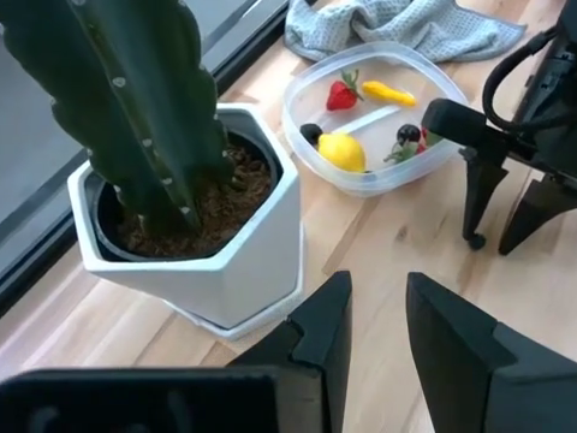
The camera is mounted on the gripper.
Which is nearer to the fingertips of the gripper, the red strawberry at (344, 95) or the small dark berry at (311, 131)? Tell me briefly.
The closer one is the small dark berry.
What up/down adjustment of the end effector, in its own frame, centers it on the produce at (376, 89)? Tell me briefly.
It's 1.7 inches up in the gripper's frame.
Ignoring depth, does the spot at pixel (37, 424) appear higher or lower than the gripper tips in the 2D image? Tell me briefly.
In the 2D image, the spot at pixel (37, 424) appears lower than the gripper tips.
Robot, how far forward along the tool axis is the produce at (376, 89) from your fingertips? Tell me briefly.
Roughly 15.5 inches.
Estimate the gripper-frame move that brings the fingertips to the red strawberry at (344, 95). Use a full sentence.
You'd move 0.4 inches to the left, 1.5 inches up and 15.2 inches forward.
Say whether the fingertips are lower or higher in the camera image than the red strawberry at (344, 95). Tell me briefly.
The fingertips are lower in the camera image.
